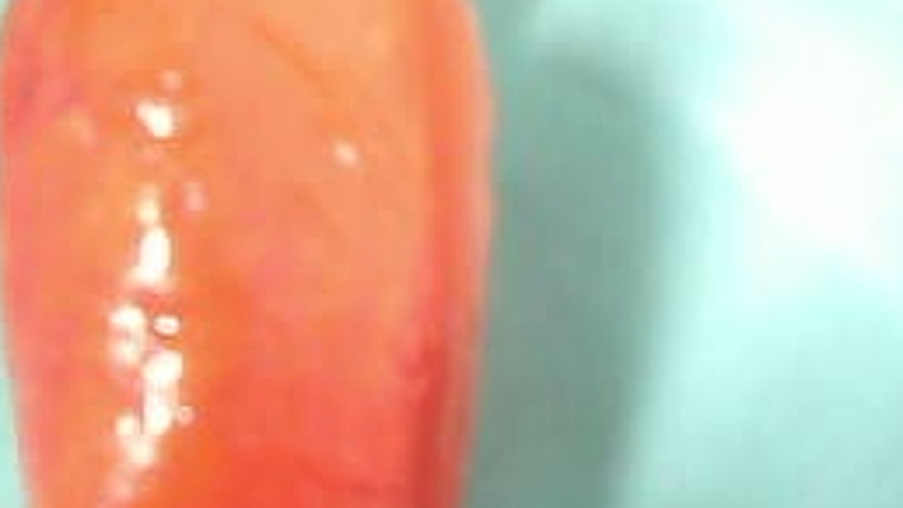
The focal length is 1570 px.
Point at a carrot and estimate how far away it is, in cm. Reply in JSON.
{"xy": [236, 92], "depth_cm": 10.6}
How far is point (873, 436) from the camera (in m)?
0.14
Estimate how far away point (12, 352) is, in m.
0.11
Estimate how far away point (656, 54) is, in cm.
16.0
